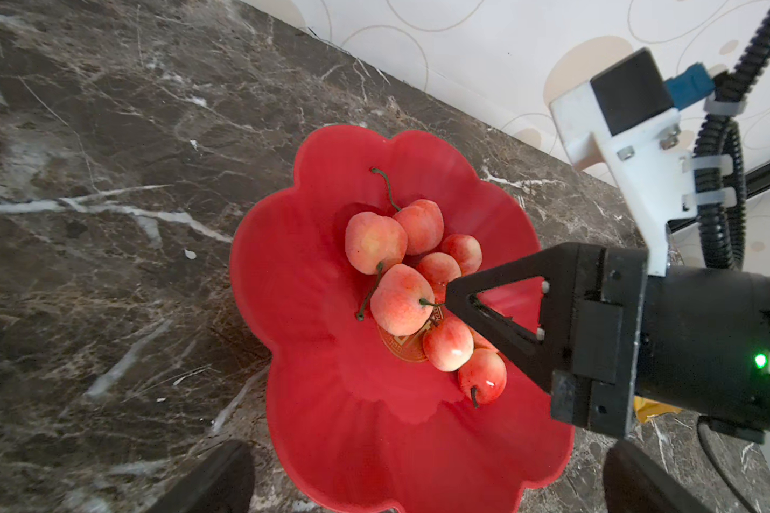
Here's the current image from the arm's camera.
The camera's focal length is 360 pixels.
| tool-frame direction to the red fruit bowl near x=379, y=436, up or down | down |
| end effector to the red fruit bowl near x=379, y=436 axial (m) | 0.082 |
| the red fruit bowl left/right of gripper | left |
